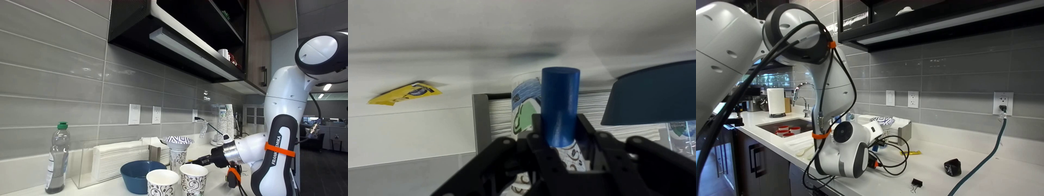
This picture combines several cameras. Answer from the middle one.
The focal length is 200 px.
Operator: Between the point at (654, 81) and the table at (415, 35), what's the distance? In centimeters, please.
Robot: Close to 24.3 centimeters.
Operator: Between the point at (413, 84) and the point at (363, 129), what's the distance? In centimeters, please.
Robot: Close to 29.9 centimeters.
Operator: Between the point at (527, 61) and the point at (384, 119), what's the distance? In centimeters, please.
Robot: Close to 37.8 centimeters.
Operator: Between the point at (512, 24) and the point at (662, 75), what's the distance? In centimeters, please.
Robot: Close to 20.6 centimeters.
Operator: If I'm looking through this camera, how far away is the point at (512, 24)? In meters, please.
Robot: About 0.105 meters.
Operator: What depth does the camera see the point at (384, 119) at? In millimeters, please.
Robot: 407 millimeters from the camera.
